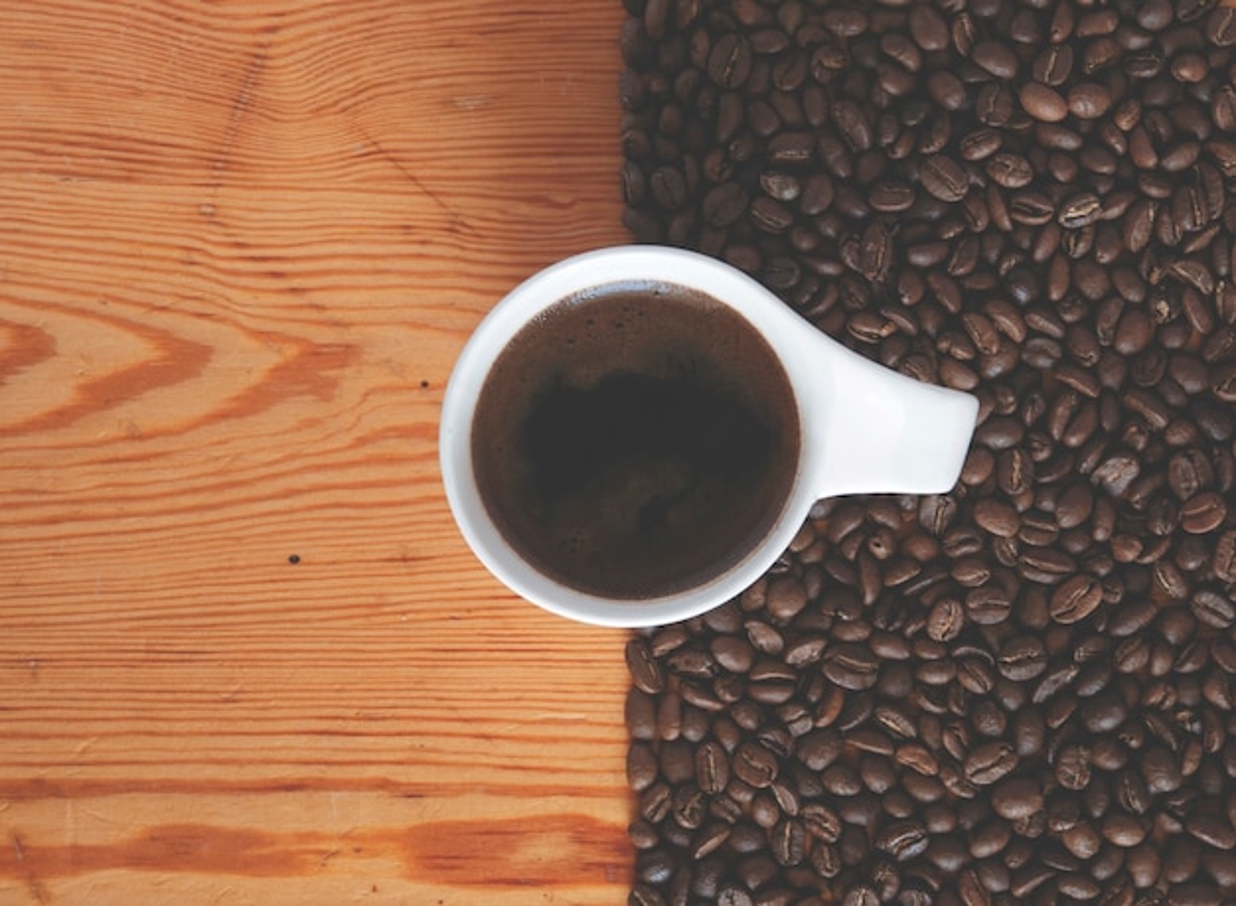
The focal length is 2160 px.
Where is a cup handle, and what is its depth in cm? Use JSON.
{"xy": [887, 429], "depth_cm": 47.4}
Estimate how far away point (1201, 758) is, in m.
0.519
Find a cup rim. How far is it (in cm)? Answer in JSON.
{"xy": [486, 356], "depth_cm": 47.5}
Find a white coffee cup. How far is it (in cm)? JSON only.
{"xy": [830, 411], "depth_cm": 47.4}
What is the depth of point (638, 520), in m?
0.484
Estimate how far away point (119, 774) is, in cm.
53.6
